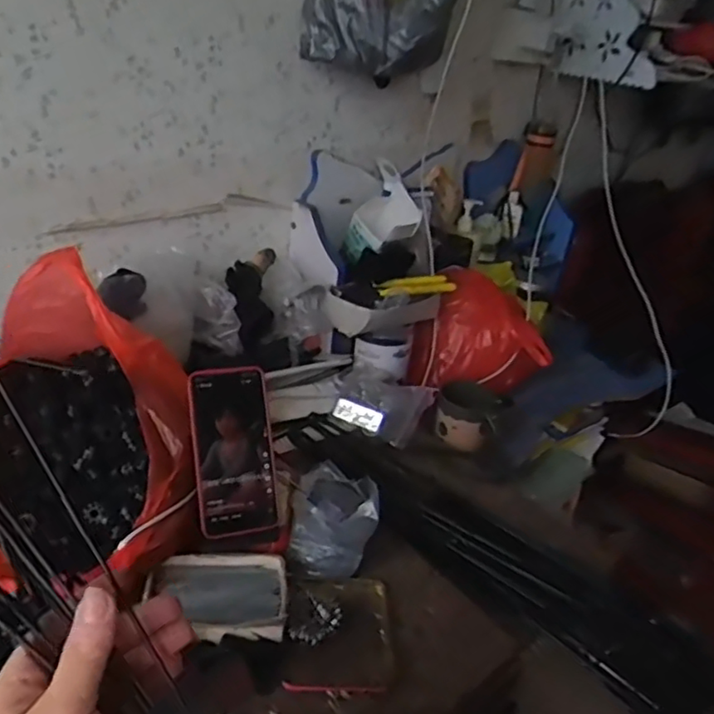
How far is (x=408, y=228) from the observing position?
1.036 m

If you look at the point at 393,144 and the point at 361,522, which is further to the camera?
the point at 393,144

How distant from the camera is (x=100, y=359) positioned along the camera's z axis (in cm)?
67.3

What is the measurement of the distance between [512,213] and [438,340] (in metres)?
0.462

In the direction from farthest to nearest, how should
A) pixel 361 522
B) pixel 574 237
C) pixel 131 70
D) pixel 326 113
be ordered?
pixel 574 237
pixel 326 113
pixel 131 70
pixel 361 522

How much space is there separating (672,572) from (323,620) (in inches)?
47.42

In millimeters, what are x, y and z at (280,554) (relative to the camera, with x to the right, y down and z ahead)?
(-79, 203, 648)

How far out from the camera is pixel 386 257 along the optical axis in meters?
1.085

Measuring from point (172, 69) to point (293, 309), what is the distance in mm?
370

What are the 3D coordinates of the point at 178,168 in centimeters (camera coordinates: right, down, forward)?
(-25.0, -26.4, 87.9)

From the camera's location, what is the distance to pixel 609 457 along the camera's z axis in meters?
1.526

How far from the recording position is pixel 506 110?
50.78 inches

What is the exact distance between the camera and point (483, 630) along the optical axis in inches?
23.90

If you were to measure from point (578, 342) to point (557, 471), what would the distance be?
30.6 cm

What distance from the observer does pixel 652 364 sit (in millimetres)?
1364

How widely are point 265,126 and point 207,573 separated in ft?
2.116

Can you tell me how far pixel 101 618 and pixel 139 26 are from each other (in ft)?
2.370

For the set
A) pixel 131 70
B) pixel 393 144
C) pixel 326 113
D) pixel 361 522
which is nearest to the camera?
pixel 361 522

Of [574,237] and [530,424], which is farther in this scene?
[574,237]

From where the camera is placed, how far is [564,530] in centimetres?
152.3

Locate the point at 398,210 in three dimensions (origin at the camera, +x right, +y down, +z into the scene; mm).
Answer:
(68, -243, 1043)

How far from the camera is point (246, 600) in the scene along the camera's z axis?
61.0cm

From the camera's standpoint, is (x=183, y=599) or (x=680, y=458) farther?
(x=680, y=458)
